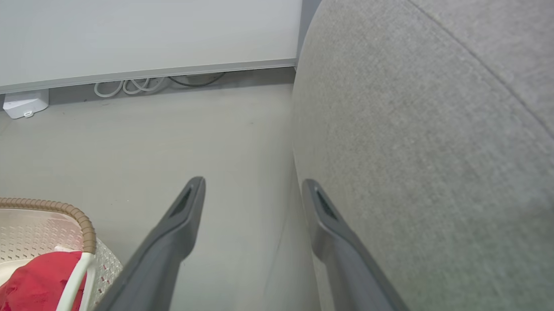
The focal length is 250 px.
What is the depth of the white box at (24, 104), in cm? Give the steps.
Real size ≈ 10.0 cm
Edge pixels: (3, 107), (48, 102)
Apparent size = √((48 − 3)² + (107 − 102)²) = 45 px
Depth = focal length × real size / apparent size = 250 × 10.0 / 45 = 55.6 cm
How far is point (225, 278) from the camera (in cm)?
36.0
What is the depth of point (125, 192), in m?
0.450
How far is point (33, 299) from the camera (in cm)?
27.8
